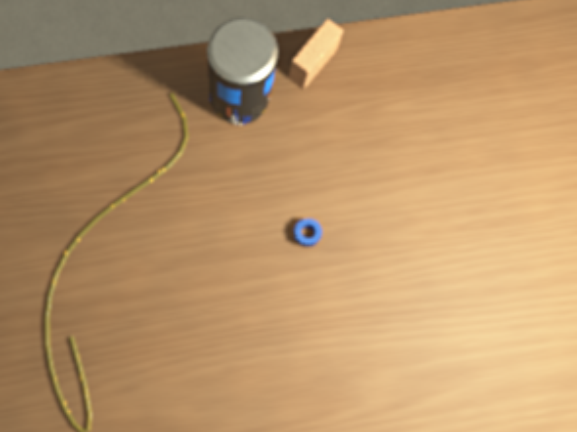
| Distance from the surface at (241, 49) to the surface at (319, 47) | 11.8 centimeters |
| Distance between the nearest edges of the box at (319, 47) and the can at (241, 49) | 2.6 centimeters |
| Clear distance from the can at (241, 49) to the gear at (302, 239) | 12.2 centimeters |
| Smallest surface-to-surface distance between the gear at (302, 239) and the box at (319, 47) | 14.9 centimeters |
